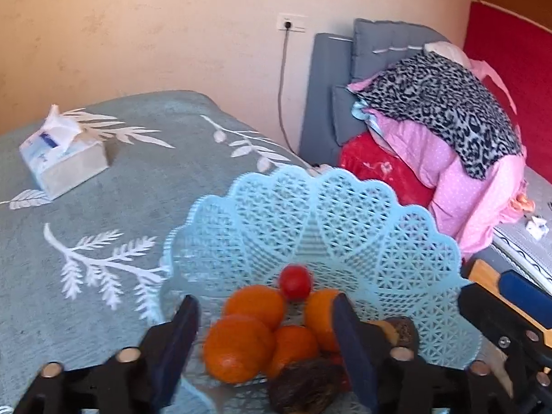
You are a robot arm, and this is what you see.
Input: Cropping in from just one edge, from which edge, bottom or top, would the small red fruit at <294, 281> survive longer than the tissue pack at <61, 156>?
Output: top
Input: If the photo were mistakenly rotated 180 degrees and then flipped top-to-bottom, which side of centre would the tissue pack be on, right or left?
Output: right
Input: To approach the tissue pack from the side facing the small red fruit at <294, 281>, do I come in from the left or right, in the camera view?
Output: right
